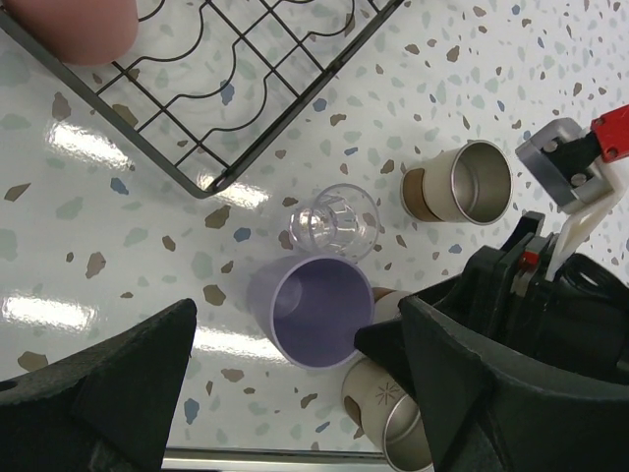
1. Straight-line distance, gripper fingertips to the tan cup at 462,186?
315 mm
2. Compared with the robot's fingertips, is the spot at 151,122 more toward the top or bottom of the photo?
top
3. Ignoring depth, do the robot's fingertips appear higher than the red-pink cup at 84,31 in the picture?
no
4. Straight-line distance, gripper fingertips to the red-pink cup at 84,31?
216 mm
